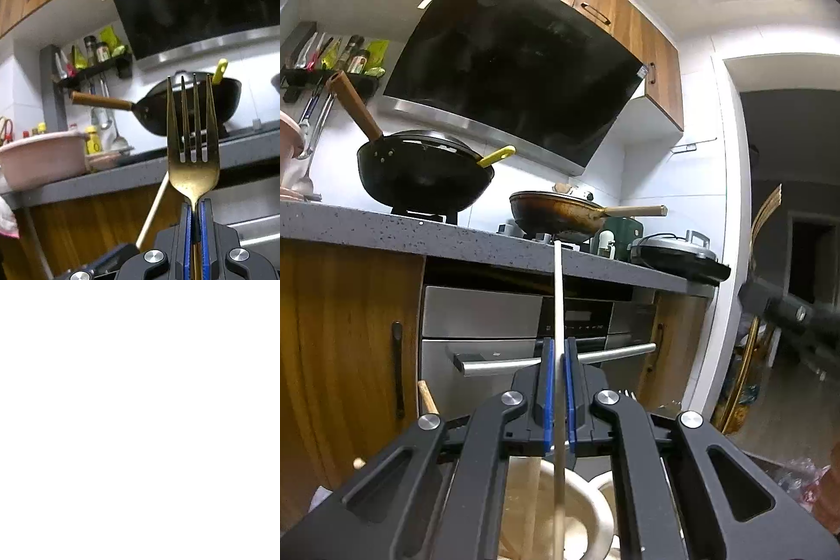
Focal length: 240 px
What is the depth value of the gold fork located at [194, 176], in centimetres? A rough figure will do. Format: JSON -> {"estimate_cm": 13}
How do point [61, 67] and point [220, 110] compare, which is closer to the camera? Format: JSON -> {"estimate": "point [220, 110]"}
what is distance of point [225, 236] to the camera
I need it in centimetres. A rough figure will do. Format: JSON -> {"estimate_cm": 9}
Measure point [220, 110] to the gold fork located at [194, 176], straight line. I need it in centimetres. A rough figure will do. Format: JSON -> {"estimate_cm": 57}
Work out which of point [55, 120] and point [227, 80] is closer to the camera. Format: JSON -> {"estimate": "point [227, 80]"}
